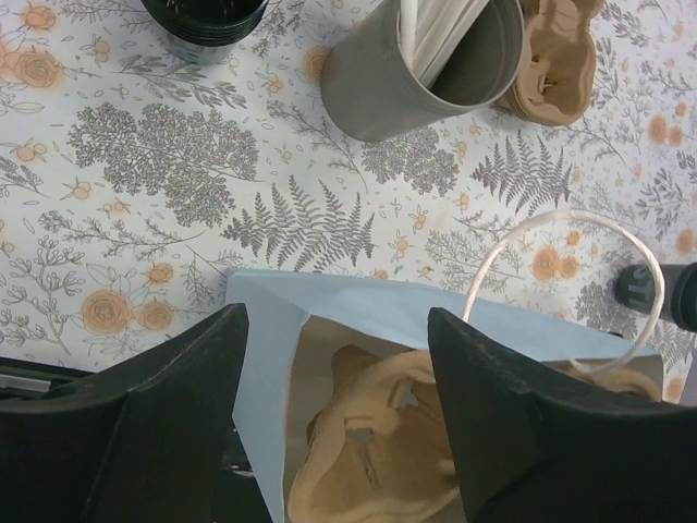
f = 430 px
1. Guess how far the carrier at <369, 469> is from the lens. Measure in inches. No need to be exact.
9 inches.
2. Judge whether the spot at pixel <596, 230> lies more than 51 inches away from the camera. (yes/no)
No.
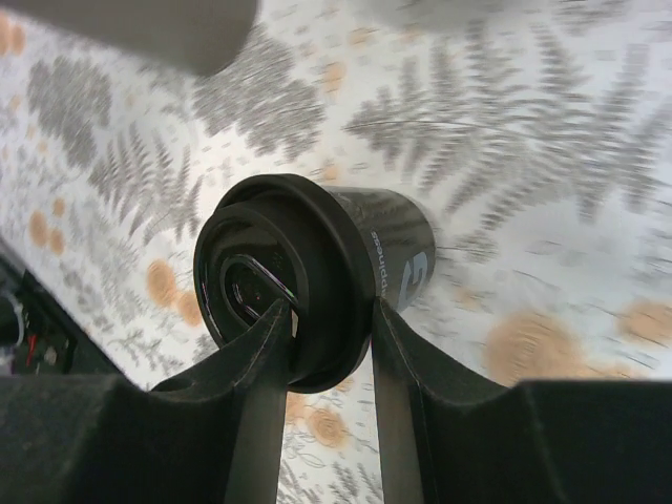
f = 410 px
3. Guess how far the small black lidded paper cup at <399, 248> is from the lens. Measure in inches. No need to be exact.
7 inches.
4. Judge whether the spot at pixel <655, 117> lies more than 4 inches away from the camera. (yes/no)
Yes.
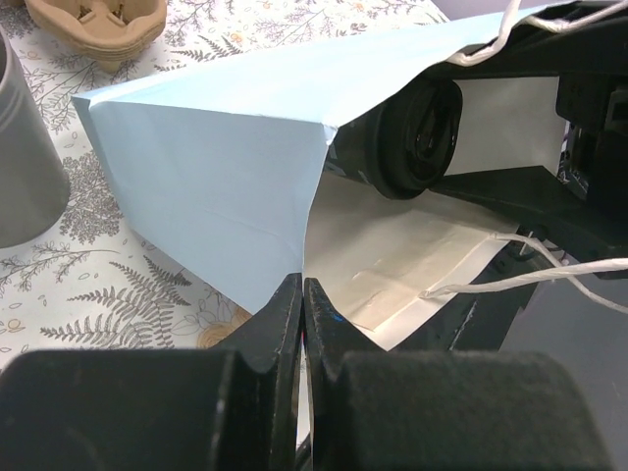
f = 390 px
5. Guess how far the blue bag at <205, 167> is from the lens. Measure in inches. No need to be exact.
7 inches.
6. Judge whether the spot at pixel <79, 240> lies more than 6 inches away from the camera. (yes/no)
Yes.
